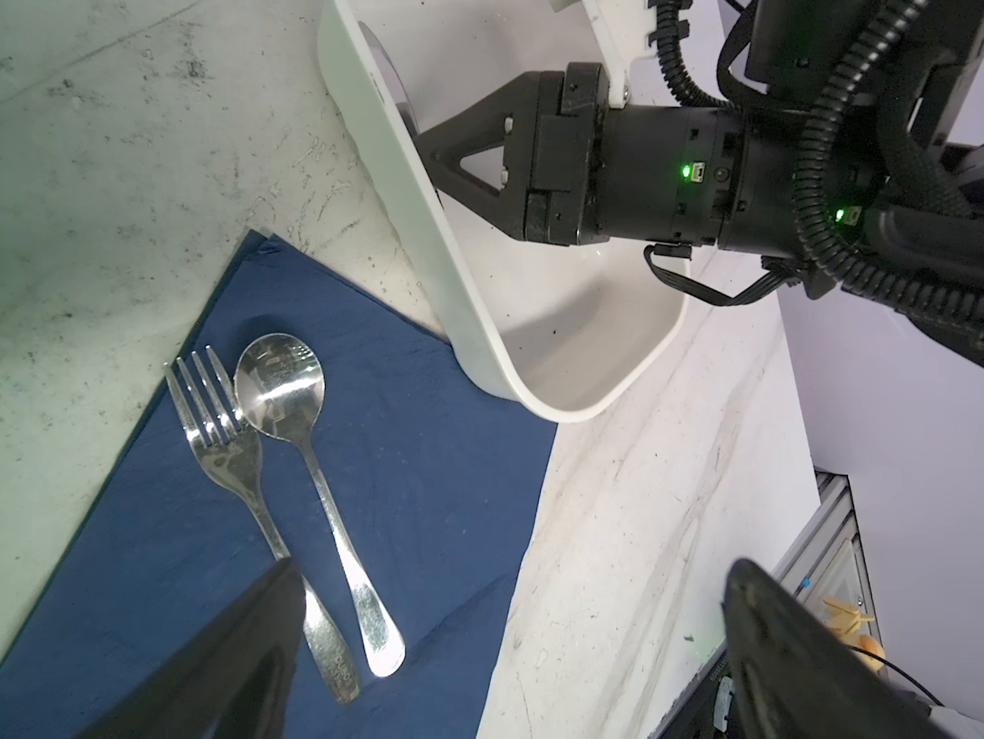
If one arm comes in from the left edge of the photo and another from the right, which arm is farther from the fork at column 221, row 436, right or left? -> right
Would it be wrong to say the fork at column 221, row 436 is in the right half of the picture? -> yes
